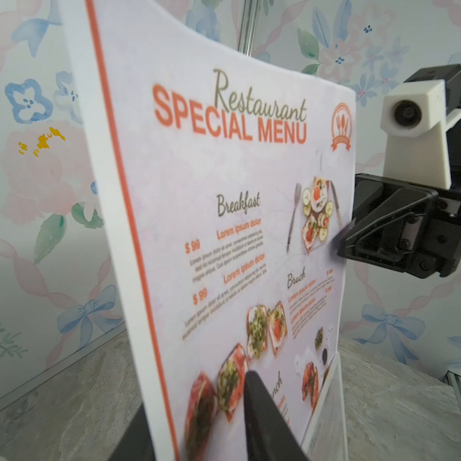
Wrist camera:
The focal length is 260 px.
For the fingers to line up with the menu, the hand should shift 0.5cm to the right.
The distance between the camera and the menu comes out to 8.6cm.
The gripper, to aim squarely at the menu, must move in the image up.
